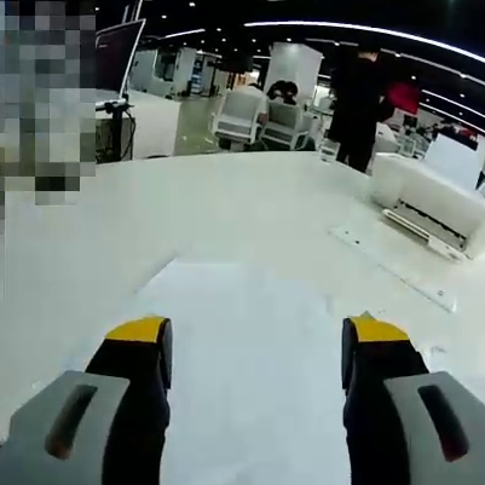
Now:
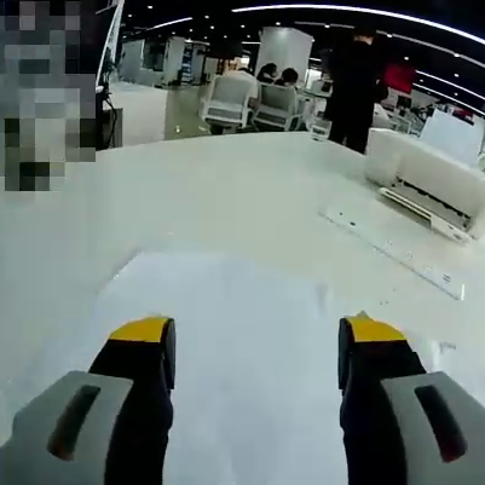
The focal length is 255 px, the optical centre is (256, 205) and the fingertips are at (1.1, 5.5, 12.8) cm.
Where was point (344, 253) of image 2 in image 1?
[347, 268]
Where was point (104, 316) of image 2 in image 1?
[119, 316]
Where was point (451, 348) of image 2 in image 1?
[442, 352]
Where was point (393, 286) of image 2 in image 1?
[391, 297]
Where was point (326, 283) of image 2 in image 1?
[331, 294]
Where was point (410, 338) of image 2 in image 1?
[412, 339]
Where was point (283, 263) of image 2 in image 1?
[294, 275]
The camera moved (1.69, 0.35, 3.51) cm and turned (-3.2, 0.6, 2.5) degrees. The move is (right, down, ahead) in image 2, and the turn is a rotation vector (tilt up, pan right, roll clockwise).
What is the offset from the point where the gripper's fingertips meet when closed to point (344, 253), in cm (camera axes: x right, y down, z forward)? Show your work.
In image 1: (347, 268)
Lens distortion: small
Corrected for the turn = (347, 268) rotated by (3.2, -0.6, -2.5) degrees = (345, 249)
Shift in y = 249 - 253 = -4 px, too small to triangulate
Depth ≈ 34.5 cm
Right of the camera ≈ 12.6 cm
Down from the camera ≈ 6.9 cm
Offset = (right, down, depth) - fingertips = (12.6, 6.9, 34.5) - (1.1, 5.5, 12.8) = (11.5, 1.4, 21.7) cm
Between the fingers? no
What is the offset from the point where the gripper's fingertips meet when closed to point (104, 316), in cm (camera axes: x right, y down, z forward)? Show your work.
In image 1: (119, 316)
Lens distortion: too large to triangulate
Depth ≈ 18.9 cm
Right of the camera ≈ -14.0 cm
Down from the camera ≈ 10.3 cm
Offset = (right, down, depth) - fingertips = (-14.0, 10.3, 18.9) - (1.1, 5.5, 12.8) = (-15.1, 4.8, 6.1) cm
Between the fingers? no
